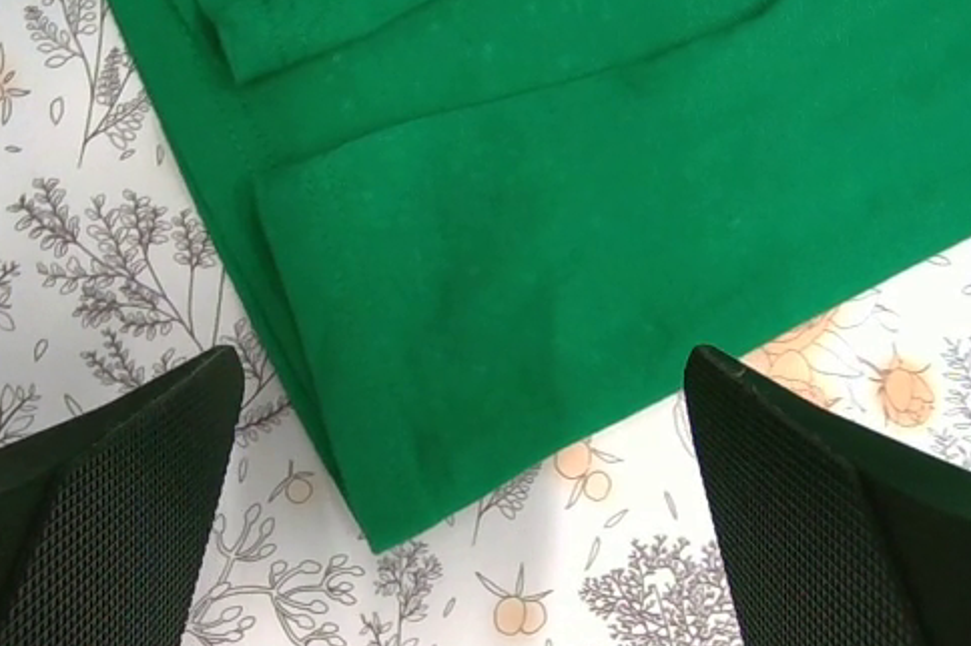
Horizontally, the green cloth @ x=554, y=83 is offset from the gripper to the right.
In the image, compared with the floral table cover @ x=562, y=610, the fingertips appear higher.
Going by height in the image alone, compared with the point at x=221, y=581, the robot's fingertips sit higher.
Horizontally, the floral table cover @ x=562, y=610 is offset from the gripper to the right.
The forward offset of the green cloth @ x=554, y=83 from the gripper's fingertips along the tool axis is 4 in.
